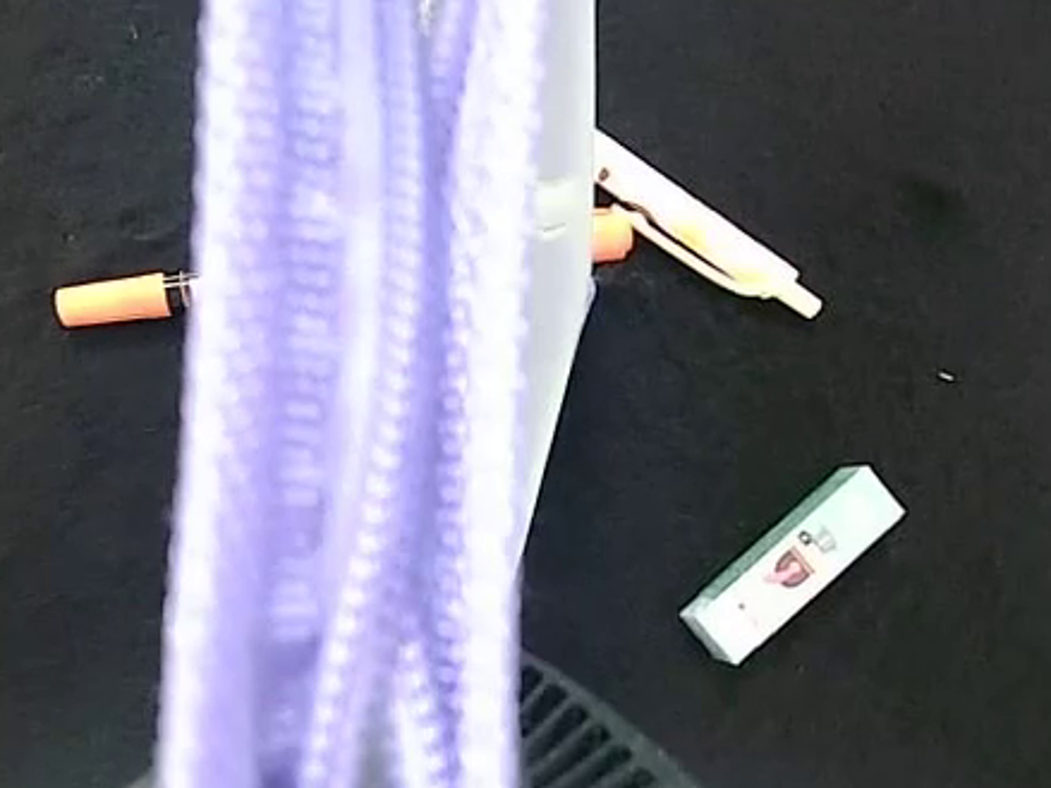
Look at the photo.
Query: If the camera were level and pointing due south, would the green-and-white eraser be toward the east or west?
Result: west
Query: Would the green-and-white eraser mostly fit inside a crop of the image's left half?
Result: no
